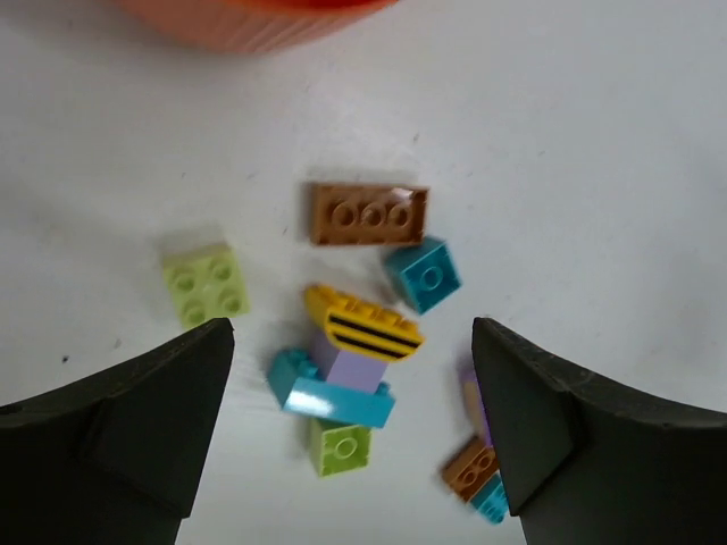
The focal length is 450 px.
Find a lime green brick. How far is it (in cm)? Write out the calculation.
Pixel: (202, 278)
Opposite edges: (172, 294), (241, 276)
Apparent span = sqrt((241 - 172)^2 + (294 - 276)^2) = 71 px
True span ≈ 3.0 cm
Distance = focal length * true span / apparent span = 450 * 3.0 / 71 = 19.0 cm
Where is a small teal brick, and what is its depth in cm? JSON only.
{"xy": [299, 386], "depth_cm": 21.8}
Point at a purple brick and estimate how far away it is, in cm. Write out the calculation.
Pixel: (342, 368)
Opposite edges: (312, 350), (379, 383)
Apparent span = sqrt((379 - 312)^2 + (383 - 350)^2) = 75 px
True span ≈ 4.0 cm
Distance = focal length * true span / apparent span = 450 * 4.0 / 75 = 24.0 cm
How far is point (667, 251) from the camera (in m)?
0.378
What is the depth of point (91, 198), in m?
0.184
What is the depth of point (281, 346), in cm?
24.2
